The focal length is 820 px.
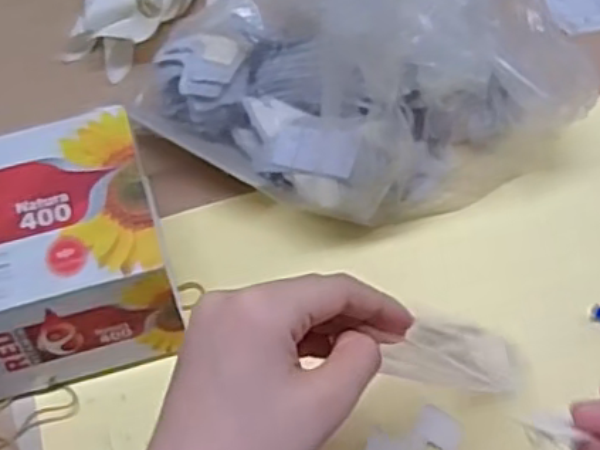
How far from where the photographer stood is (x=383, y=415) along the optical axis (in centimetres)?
42.0

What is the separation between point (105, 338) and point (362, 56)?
194mm

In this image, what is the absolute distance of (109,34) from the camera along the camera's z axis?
529 mm

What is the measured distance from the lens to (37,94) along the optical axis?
54.6 cm

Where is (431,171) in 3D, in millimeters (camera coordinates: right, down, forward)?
(78, -31, 491)

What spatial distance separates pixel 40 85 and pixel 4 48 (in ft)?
0.13

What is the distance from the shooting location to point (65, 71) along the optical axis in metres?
0.55

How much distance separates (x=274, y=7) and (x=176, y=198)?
0.410 ft

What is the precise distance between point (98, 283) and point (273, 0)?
189mm

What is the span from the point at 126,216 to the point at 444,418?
19.4 cm

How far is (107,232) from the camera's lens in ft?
1.35

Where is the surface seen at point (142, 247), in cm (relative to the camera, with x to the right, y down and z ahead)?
(-7.9, 1.2, 40.7)

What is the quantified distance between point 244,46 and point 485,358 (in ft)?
0.77

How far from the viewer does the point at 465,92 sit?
421mm

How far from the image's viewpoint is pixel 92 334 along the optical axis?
417mm

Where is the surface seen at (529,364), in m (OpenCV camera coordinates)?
(0.124, 0.075, 0.441)

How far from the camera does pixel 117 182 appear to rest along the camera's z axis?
16.86 inches

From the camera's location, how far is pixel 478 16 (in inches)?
16.08
